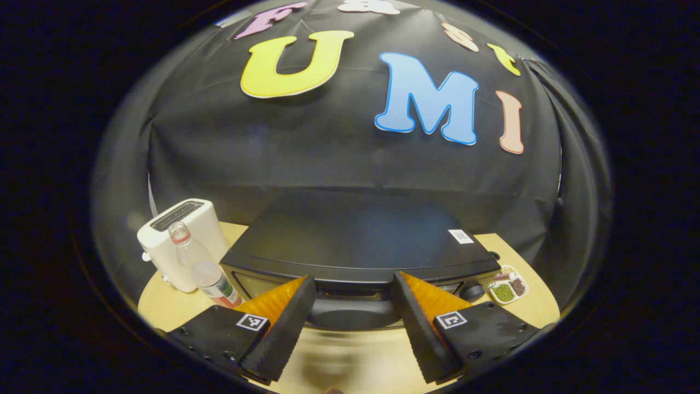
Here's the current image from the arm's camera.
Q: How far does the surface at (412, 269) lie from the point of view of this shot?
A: 15.9 cm
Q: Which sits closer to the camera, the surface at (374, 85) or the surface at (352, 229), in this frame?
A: the surface at (352, 229)
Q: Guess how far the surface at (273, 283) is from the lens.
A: 14.8 cm
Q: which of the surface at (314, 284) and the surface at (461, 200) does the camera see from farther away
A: the surface at (461, 200)
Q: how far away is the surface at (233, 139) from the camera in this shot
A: 40.6 cm
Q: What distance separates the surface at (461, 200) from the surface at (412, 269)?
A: 48.7 cm
